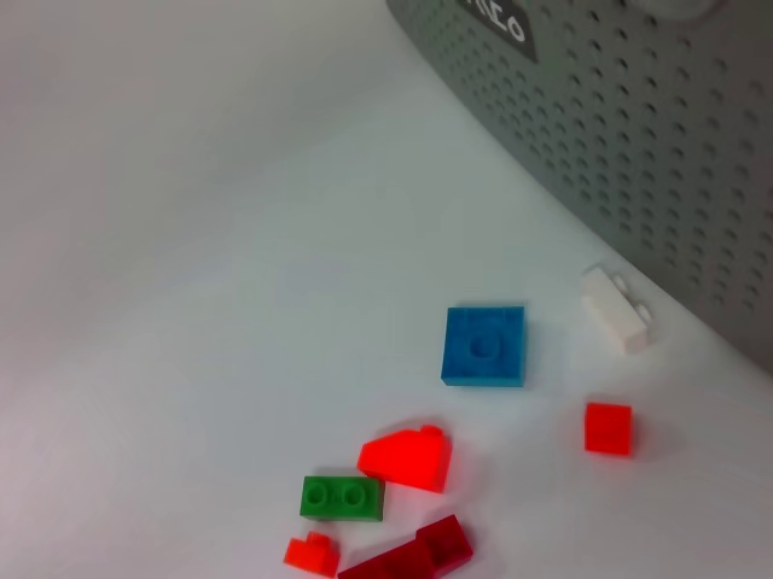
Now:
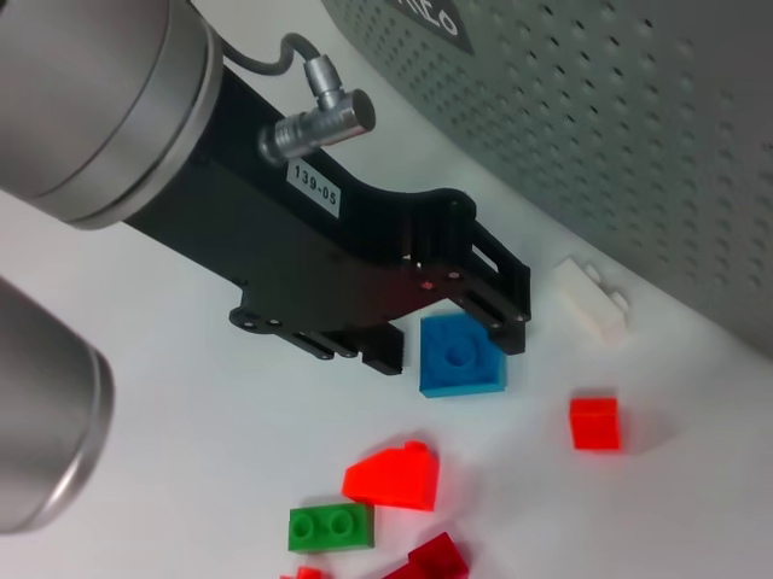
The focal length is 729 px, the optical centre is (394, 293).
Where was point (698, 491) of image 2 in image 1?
[699, 503]
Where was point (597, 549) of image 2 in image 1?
[596, 546]
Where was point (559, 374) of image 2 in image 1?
[577, 377]
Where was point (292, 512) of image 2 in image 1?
[307, 479]
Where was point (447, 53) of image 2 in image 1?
[509, 57]
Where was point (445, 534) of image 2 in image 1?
[453, 517]
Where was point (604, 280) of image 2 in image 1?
[631, 292]
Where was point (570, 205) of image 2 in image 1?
[608, 217]
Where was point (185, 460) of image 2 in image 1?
[206, 417]
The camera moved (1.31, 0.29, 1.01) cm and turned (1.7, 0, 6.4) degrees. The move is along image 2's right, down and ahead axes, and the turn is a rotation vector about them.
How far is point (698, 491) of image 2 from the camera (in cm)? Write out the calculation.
Match in image 1: (699, 503)
Lens distortion: small
Without the rotation = (699, 503) rotated by (-1.7, 0, -6.4) degrees = (724, 491)
Parallax in x = 724 − 698 = 26 px
Pixels from centre = 724 − 394 = 330 px
Depth = (focal length × move right − pixels from centre × move ahead) / parallax = (729 × 1.31 − 330 × 1.01) / 26 = (954.99 − 333.3) / 26 = 621.69 / 26 = 23.9 cm
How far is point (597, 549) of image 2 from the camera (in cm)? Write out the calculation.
Match in image 1: (596, 546)
Lens distortion: small
Without the rotation = (596, 546) rotated by (-1.7, 0, -6.4) degrees = (627, 546)
Parallax in x = 627 − 597 = 30 px
Pixels from centre = 627 − 394 = 233 px
Depth = (focal length × move right − pixels from centre × move ahead) / parallax = (729 × 1.31 − 233 × 1.01) / 30 = (954.99 − 235.33) / 30 = 719.66 / 30 = 24.0 cm
